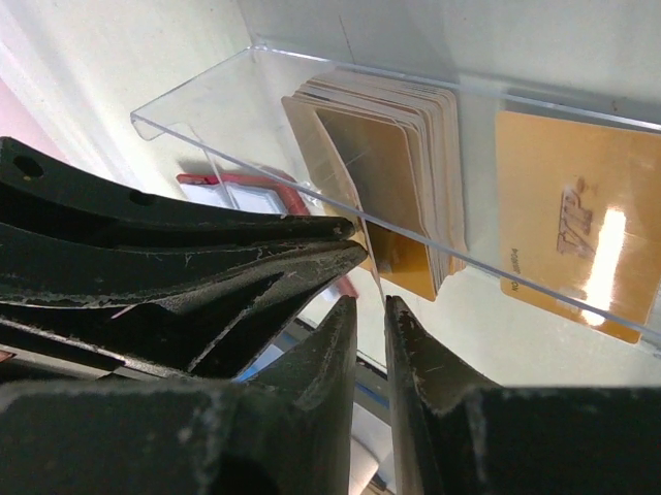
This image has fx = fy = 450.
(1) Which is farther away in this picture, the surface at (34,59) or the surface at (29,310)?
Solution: the surface at (34,59)
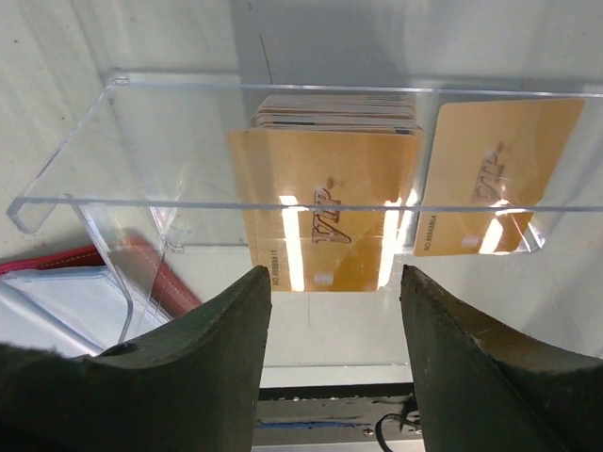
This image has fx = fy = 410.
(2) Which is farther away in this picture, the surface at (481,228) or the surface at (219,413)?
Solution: the surface at (481,228)
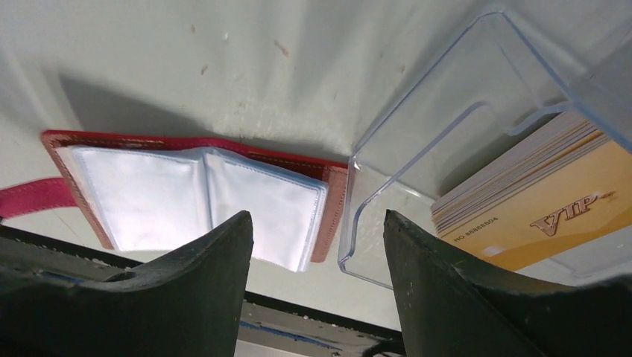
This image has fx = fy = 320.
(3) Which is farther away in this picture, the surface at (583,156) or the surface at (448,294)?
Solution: the surface at (583,156)
